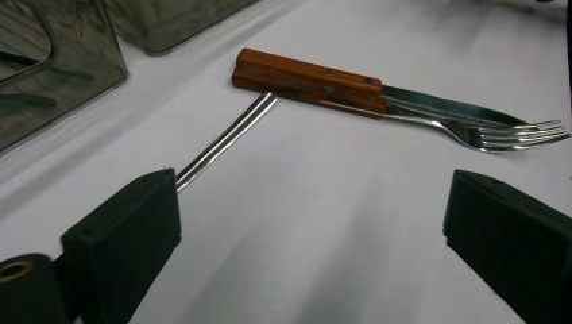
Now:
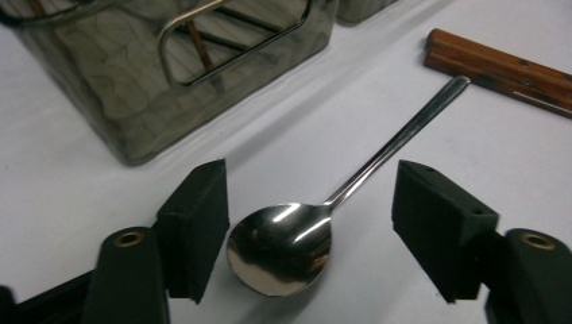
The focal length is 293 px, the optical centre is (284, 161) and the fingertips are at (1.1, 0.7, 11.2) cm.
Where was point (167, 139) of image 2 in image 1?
out of view
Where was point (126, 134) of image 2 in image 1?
out of view
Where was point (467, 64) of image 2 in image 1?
[272, 79]
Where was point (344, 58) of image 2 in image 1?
[146, 91]
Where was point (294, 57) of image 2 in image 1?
[76, 97]
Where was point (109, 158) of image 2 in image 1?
out of view
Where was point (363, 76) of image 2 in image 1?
[163, 106]
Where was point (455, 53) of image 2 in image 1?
[260, 70]
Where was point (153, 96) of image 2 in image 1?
out of view
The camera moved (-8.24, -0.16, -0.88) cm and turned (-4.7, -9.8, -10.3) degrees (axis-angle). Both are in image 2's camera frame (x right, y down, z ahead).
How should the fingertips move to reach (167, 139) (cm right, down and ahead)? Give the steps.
In image 1: out of view, so can't triangulate
Estimated depth ≈ 14.1 cm
Right of the camera = (x - centre x) · depth / focal length = (167 - 284) · 14.1 / 293 = -5.6 cm
Down from the camera = (y - centre y) · depth / focal length = (139 - 161) · 14.1 / 293 = -1.1 cm
Offset = (right, down, depth) - fingertips = (-5.6, -1.1, 14.1) - (1.1, 0.7, 11.2) = (-6.7, -1.8, 2.9) cm
Between the fingers? no
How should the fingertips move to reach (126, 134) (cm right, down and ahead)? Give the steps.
In image 1: out of view, so can't triangulate
Estimated depth ≈ 12.2 cm
Right of the camera = (x - centre x) · depth / focal length = (126 - 284) · 12.2 / 293 = -6.6 cm
Down from the camera = (y - centre y) · depth / focal length = (134 - 161) · 12.2 / 293 = -1.1 cm
Offset = (right, down, depth) - fingertips = (-6.6, -1.1, 12.2) - (1.1, 0.7, 11.2) = (-7.7, -1.8, 1.0) cm
Between the fingers? no
